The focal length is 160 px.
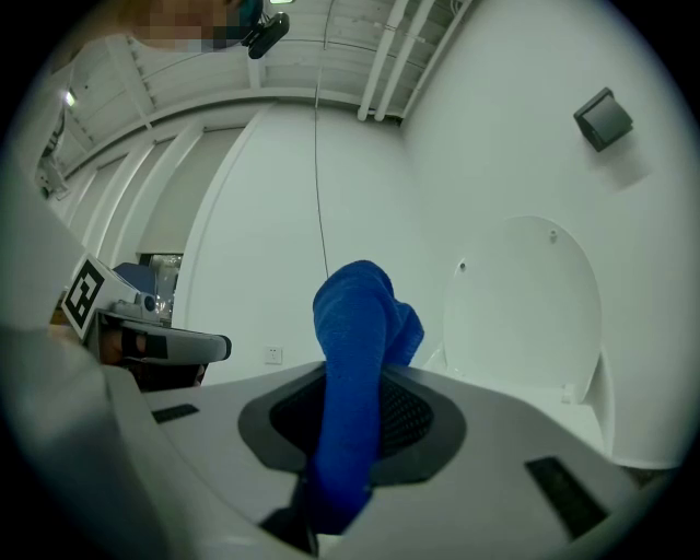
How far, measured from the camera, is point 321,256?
35.35 inches

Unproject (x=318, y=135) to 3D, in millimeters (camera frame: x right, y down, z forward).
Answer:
(-295, -1293, 1158)

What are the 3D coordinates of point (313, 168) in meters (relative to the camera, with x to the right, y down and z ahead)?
(-0.282, -0.815, 1.043)

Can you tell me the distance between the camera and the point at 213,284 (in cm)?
74.7

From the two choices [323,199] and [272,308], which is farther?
[323,199]

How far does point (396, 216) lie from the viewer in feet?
3.525

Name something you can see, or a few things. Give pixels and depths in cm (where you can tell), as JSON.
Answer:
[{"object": "cloth", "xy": [356, 372], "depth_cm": 7.8}, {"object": "lid", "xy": [526, 306]}]

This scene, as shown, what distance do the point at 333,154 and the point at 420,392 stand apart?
149.5 centimetres

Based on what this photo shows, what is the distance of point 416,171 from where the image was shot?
1.190 meters

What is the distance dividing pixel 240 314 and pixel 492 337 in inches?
39.59

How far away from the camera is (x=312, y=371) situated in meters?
0.082

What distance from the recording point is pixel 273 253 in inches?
33.58

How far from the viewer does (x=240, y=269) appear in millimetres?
797

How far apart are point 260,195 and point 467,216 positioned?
1.231 metres

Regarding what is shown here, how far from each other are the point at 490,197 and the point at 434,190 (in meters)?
0.470

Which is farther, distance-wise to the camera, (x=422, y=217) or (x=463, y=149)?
(x=422, y=217)

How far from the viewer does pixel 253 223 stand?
2.836ft

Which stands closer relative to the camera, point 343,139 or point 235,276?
point 235,276
